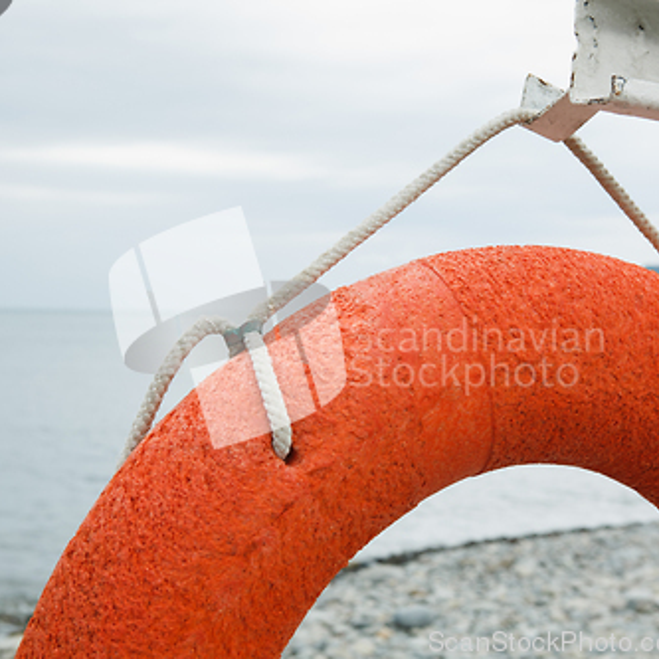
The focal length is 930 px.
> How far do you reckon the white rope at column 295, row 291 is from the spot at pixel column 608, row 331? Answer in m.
They're about 0.244 m apart.
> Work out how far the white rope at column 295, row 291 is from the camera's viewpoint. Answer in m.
Approximately 0.676 m.
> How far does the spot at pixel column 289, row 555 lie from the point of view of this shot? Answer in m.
It's roughly 0.624 m from the lens.
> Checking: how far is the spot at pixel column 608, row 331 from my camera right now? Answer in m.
Around 0.716 m.
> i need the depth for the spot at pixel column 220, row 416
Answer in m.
It's 0.632 m away.
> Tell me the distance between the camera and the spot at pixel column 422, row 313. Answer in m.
Close to 0.673 m.
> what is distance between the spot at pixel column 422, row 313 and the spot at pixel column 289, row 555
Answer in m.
roughly 0.195 m
